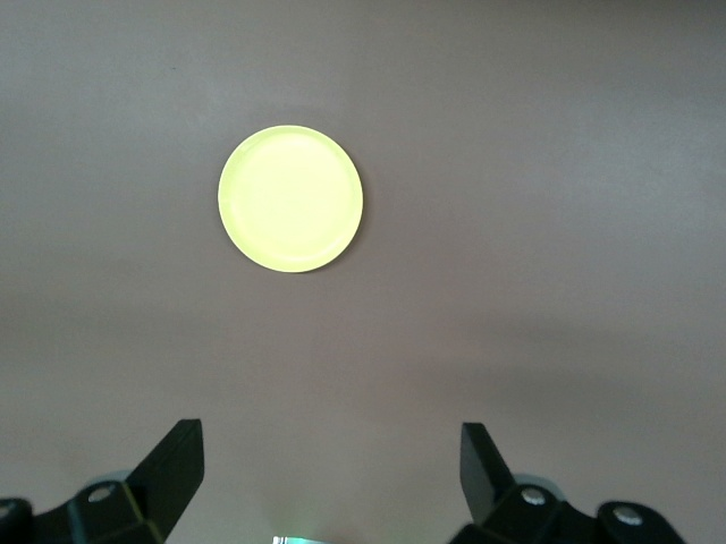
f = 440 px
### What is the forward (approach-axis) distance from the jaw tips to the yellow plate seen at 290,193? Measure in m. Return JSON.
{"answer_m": 0.423}

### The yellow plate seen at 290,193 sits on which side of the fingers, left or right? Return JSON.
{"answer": "left"}

